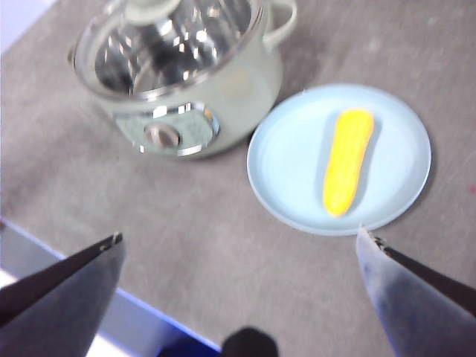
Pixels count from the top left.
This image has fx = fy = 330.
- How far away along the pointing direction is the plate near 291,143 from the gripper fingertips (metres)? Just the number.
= 0.301
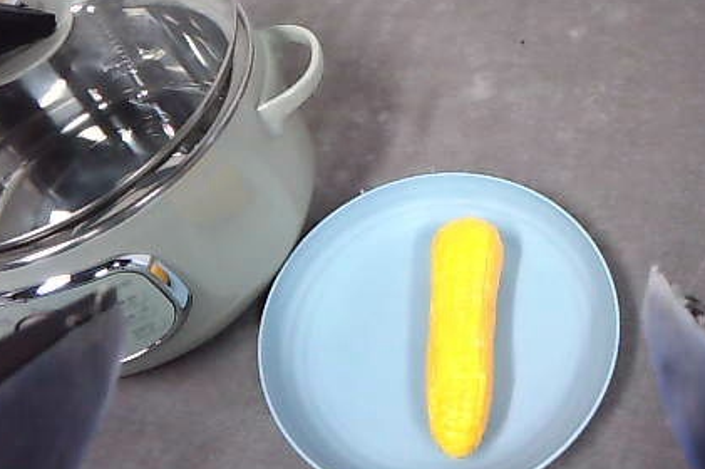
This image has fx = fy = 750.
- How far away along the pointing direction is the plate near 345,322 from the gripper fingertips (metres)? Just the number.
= 0.270
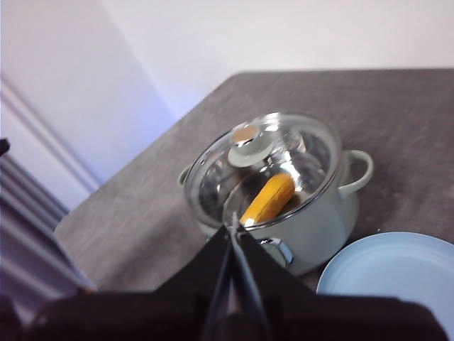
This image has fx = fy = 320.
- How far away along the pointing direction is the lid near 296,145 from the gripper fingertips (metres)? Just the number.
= 0.392
